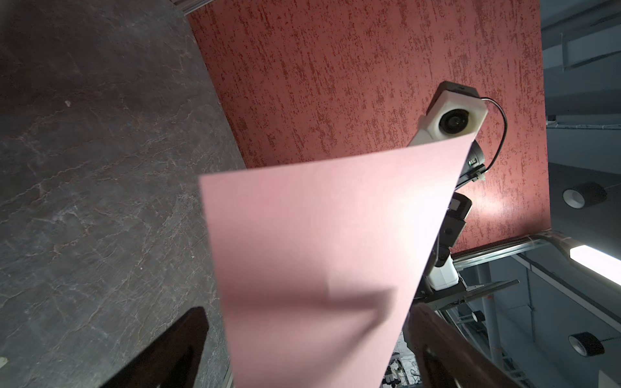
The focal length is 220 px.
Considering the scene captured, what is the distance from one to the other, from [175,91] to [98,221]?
32.5cm

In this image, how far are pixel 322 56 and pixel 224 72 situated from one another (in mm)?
305

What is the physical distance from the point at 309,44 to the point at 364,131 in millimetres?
295

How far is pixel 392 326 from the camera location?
0.098 meters

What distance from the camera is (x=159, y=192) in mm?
346

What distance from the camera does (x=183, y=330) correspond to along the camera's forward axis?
0.080m

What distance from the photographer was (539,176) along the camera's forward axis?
0.717 metres

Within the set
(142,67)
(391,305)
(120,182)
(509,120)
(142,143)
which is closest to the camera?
(391,305)

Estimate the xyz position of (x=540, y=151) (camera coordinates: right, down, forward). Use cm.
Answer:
(74.7, -12.1, 69.7)

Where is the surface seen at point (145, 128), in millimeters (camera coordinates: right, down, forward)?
(-267, -97, 356)

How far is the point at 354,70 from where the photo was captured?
657 mm

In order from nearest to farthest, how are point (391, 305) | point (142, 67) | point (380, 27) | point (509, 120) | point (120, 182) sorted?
point (391, 305) < point (120, 182) < point (142, 67) < point (380, 27) < point (509, 120)

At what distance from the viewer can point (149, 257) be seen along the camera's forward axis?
296mm

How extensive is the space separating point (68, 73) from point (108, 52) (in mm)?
93

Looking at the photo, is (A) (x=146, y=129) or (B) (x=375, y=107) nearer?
(A) (x=146, y=129)

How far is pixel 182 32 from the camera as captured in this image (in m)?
0.577

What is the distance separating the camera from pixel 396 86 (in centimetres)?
66.5

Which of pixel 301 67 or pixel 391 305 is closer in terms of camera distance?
pixel 391 305

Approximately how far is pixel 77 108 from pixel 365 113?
643 millimetres

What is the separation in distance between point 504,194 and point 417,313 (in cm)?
90.1

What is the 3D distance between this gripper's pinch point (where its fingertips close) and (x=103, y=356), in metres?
0.258

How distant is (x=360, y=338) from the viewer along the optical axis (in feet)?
0.316

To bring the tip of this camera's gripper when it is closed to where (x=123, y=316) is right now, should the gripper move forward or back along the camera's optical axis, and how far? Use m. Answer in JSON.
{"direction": "forward", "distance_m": 0.148}

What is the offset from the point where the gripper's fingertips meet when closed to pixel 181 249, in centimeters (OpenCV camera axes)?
(-20.6, 3.7, 25.8)

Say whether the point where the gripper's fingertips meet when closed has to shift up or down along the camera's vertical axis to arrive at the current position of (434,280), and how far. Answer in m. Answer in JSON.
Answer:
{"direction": "down", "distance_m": 0.103}

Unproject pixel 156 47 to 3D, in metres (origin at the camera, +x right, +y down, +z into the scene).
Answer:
(-0.312, -0.279, 0.447)
